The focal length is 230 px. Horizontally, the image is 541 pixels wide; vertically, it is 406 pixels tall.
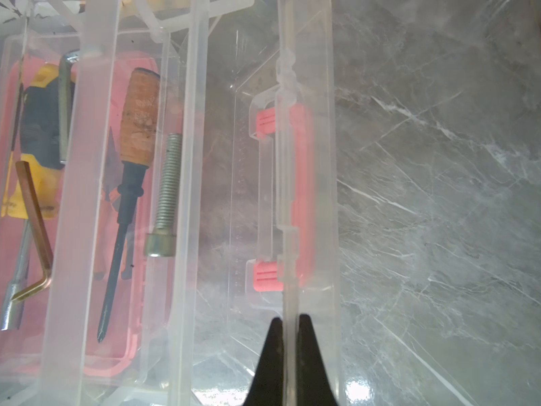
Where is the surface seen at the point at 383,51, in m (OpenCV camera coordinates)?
(0.139, -0.174, 0.271)

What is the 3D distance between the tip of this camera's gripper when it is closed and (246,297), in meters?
0.172

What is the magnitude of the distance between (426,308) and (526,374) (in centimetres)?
10.8

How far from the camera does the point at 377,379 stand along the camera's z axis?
230 mm

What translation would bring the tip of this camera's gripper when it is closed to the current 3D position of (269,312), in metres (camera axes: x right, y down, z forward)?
(-0.005, 0.062, 0.157)

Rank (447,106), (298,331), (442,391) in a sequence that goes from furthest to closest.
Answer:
(447,106) > (442,391) > (298,331)

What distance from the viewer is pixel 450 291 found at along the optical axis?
0.230 metres

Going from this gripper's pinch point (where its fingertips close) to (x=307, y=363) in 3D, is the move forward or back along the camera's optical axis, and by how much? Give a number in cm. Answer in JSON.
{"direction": "back", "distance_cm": 2.6}

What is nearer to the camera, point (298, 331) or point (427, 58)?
point (298, 331)

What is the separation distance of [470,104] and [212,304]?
365 mm

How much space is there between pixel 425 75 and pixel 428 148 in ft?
0.279

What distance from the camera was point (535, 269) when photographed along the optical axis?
0.725 ft

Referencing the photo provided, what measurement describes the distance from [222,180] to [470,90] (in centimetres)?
30.7

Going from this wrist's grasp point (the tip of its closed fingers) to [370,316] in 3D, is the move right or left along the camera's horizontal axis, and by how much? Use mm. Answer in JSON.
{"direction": "right", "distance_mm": 102}

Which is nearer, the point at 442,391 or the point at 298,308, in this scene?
the point at 298,308

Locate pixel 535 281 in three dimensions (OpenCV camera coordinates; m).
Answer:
(0.275, 0.076, 0.220)

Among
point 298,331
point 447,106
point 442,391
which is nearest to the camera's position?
point 298,331

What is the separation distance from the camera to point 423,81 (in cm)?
26.0

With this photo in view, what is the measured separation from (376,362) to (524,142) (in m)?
0.278

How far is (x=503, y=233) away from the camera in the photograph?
229mm

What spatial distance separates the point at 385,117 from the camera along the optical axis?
0.856 feet

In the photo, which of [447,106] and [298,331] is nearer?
[298,331]

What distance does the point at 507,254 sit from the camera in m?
0.226

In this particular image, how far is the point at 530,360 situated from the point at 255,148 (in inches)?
13.91

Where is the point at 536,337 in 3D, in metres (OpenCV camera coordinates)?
(0.269, 0.127, 0.214)

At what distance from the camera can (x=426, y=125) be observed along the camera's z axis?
253 millimetres

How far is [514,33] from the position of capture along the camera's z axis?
253 millimetres
